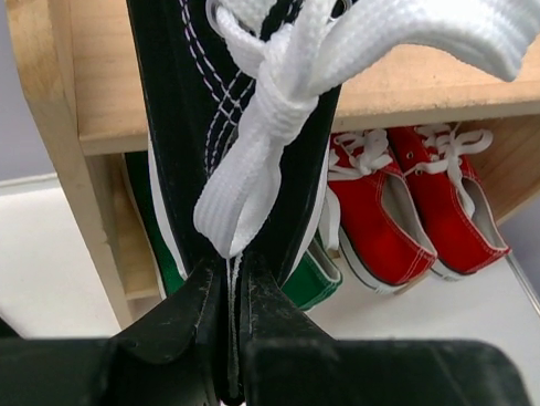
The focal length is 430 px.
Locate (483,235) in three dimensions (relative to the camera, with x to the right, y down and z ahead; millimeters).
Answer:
(190, 29, 391)

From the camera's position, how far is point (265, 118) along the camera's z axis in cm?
9.7

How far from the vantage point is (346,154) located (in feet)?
1.357

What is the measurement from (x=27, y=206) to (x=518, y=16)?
65.4 cm

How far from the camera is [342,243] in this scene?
0.403 meters

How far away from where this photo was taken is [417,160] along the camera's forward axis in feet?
1.388

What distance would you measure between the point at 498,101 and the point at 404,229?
15.4 centimetres

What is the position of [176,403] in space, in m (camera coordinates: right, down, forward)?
(-0.012, 0.026, 0.055)

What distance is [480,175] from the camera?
0.454m

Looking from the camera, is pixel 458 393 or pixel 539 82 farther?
pixel 539 82

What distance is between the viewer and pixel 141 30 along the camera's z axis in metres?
0.109

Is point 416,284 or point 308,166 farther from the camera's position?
point 416,284

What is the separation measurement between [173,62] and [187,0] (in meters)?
0.015

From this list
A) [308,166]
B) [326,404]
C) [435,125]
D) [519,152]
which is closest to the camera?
[326,404]

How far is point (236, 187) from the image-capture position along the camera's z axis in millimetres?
107

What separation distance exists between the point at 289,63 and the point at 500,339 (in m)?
0.691

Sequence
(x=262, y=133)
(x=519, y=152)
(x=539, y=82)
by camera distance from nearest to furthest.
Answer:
(x=262, y=133), (x=539, y=82), (x=519, y=152)

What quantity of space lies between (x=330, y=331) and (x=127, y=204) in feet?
1.155

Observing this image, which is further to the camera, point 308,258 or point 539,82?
point 308,258

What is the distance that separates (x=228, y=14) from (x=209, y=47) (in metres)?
0.011

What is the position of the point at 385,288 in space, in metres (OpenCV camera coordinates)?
(0.103, 0.076, 0.388)

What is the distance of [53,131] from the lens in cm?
17.2

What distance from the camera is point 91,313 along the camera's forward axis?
546mm
